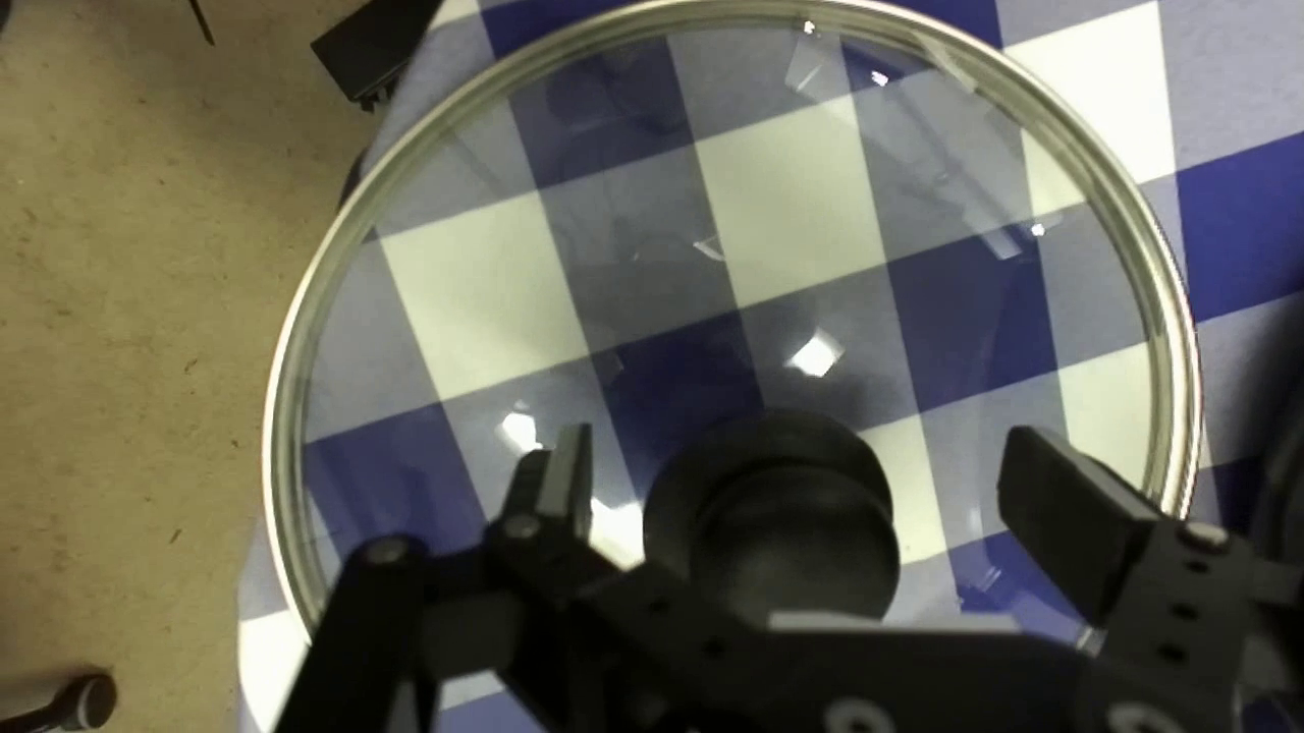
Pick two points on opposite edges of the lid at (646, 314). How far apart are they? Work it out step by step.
True span ~ 22.7 cm
Edge pixels: (293, 309), (1190, 324)
Span in the image = sqrt((1190 - 293)**2 + (324 - 309)**2) = 897 px
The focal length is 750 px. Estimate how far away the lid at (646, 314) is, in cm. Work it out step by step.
Depth = focal length * true span / span in the image = 750 * 22.7 / 897 = 19.0 cm
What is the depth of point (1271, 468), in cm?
19.8
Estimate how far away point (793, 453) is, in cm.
16.4
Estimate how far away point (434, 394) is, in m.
0.196
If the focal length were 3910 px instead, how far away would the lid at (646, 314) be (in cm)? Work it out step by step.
Depth = focal length * true span / span in the image = 3910 * 22.7 / 897 = 98.9 cm
